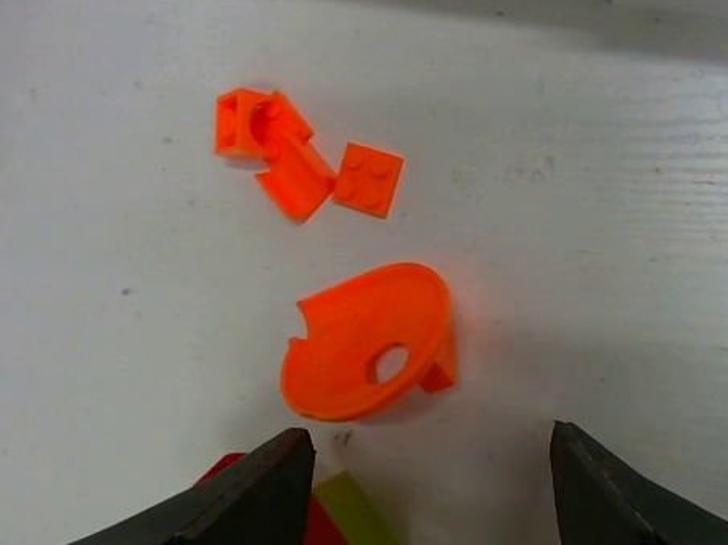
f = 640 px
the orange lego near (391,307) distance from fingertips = 4 cm
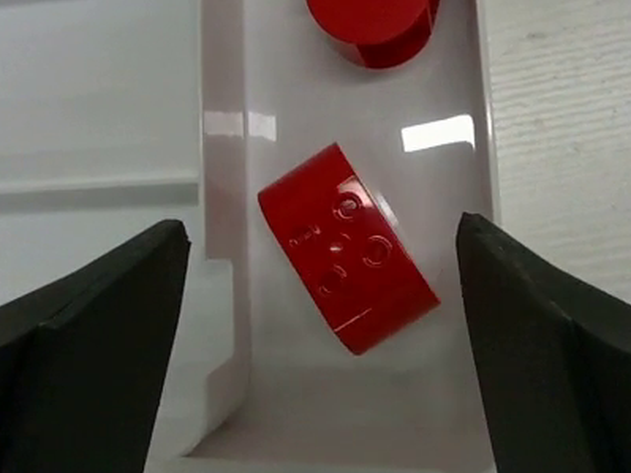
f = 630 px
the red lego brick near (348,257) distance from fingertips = 4 cm
